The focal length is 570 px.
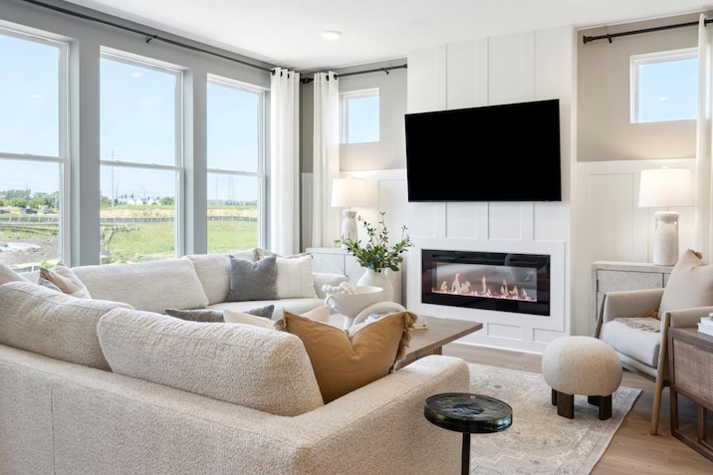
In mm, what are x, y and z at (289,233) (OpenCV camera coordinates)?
(-705, -47, 6161)

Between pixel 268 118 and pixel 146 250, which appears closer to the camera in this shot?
pixel 146 250

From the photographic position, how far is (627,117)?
460 centimetres

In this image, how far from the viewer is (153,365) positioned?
72.5 inches

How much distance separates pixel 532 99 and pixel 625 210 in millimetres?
1214

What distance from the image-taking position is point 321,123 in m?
6.16

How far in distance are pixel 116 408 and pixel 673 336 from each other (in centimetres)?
262

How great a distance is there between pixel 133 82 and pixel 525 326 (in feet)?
13.0

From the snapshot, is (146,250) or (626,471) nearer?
(626,471)

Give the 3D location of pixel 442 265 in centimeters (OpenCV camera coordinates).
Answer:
(82, 26, 538)

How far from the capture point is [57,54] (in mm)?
4424

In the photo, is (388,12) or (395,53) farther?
(395,53)

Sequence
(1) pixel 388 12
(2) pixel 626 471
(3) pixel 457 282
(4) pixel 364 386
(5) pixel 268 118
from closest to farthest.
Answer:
1. (4) pixel 364 386
2. (2) pixel 626 471
3. (1) pixel 388 12
4. (3) pixel 457 282
5. (5) pixel 268 118

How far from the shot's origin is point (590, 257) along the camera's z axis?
189 inches

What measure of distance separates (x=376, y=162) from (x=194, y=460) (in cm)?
469

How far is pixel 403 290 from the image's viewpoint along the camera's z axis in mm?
5647

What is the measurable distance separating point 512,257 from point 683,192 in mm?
1466

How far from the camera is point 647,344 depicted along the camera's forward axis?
3.14m

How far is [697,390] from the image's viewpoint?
2716 millimetres

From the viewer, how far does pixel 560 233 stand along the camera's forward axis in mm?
4707

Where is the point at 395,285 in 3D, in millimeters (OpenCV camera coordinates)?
(389, 460, 5560)

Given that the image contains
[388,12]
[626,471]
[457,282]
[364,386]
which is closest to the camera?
[364,386]

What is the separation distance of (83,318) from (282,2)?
2960 millimetres
